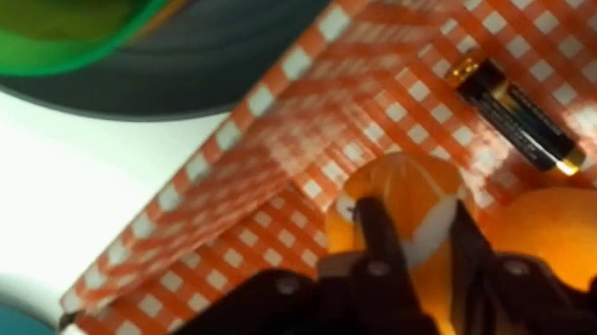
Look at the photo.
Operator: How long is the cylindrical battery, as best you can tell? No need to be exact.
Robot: approximately 5 centimeters
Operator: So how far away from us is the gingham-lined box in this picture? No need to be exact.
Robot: approximately 12 centimeters
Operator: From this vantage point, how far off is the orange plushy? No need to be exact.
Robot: approximately 18 centimeters
